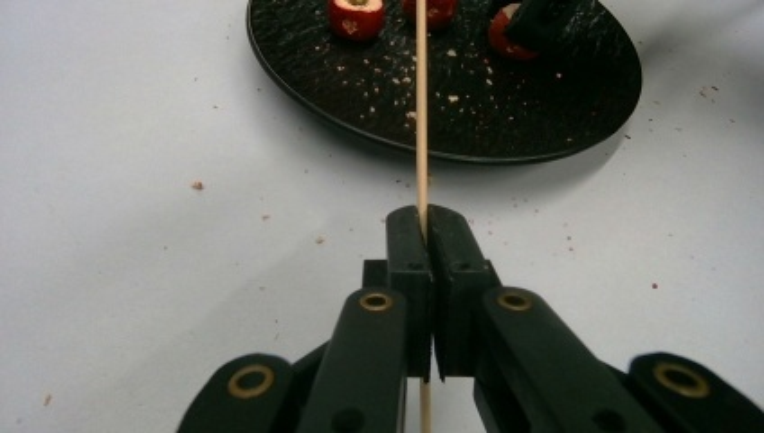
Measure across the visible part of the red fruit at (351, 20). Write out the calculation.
Real size ≈ 2.7 cm
Edge pixels: (330, 20), (382, 20)
Size in the image = 382 − 330 = 52 px
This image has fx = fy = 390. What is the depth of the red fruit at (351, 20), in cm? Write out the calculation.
Distance = focal length × real size ÷ size in the image = 390 × 2.7 ÷ 52 = 20.2 cm
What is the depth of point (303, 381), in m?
0.06
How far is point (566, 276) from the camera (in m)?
0.15
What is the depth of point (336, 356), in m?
0.06
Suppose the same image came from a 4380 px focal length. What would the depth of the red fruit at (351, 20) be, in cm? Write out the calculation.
Distance = focal length × real size ÷ size in the image = 4380 × 2.7 ÷ 52 = 227.4 cm
